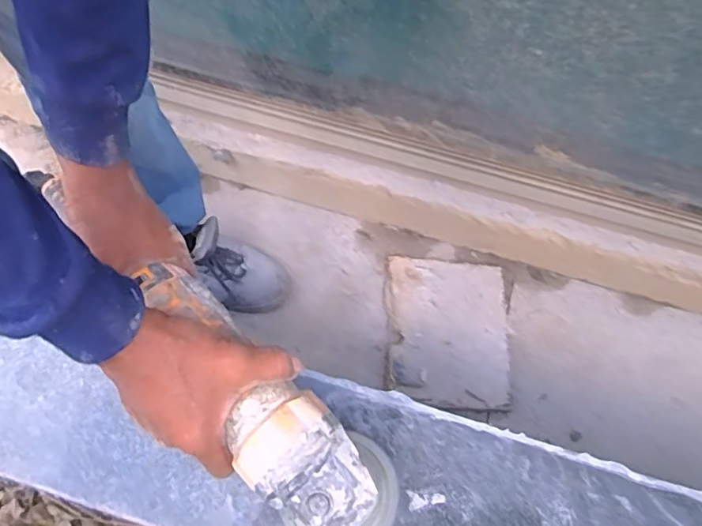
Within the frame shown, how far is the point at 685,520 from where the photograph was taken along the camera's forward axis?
1.412ft

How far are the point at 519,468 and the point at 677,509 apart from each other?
4.88 inches

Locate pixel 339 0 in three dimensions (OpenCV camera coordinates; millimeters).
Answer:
(-14, -321, 670)

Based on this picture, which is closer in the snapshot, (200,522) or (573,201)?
(200,522)

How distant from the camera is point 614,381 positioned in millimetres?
863

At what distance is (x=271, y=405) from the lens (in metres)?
0.373

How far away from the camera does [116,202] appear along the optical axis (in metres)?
0.390

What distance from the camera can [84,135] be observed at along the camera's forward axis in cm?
35.5

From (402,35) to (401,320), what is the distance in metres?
0.429

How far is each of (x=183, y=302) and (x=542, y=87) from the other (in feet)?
1.727

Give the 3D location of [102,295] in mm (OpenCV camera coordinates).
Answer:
(-143, 19, 316)

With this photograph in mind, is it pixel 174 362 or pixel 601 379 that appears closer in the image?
pixel 174 362

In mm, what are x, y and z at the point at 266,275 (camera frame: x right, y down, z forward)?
(-135, 20, 877)

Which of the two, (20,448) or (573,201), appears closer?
(20,448)

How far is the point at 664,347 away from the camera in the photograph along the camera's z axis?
90.1cm

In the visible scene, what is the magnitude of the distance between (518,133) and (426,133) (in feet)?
0.440

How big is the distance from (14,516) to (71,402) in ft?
0.474

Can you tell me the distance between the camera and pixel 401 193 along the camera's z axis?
92.0 centimetres

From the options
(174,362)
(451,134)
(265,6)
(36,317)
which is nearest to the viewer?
(36,317)

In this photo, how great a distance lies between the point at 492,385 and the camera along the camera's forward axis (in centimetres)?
82.3

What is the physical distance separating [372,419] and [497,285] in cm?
51.3

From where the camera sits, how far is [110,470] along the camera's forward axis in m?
0.435

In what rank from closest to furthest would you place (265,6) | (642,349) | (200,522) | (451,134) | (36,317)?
(36,317) → (200,522) → (265,6) → (451,134) → (642,349)
